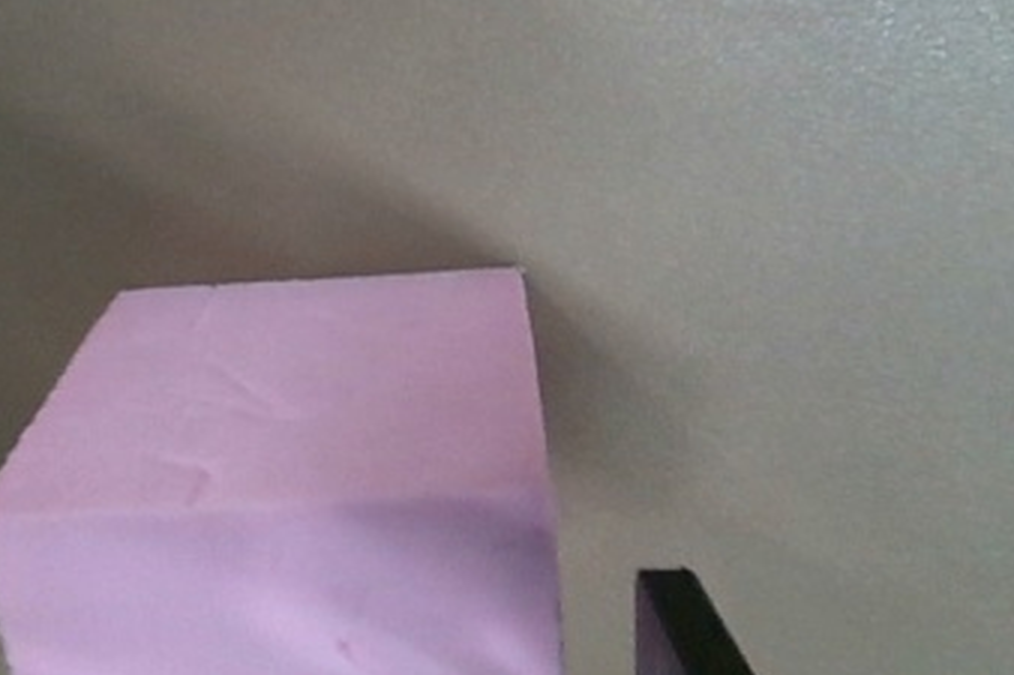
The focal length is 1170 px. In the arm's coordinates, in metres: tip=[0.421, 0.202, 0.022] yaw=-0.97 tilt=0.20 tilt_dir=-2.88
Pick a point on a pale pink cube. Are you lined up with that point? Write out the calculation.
Pale pink cube: pixel (283, 598)
Spot straight below the gripper: (296, 589)
Offset right in the picture ≈ 0.002 m
Offset up in the picture ≈ 0.023 m
Picture right, in the arm's axes = (cos(yaw), sin(yaw)) = (cos(-0.97), sin(-0.97)) = (0.565, -0.825)
Picture up, in the arm's axes = (-sin(yaw), cos(yaw)) = (0.825, 0.565)
Move = offset right · picture right + offset up · picture up = 0.002 · (0.565, -0.825) + 0.023 · (0.825, 0.565) = (0.020, 0.011) m
Target = tip + move = (0.421, 0.202) + (0.020, 0.011) = (0.441, 0.213) m
Length of the move = √(0.020² + 0.011²) = 0.023 m
Lined up (within 0.02 m)? 0.023 ≥ 0.02, so no
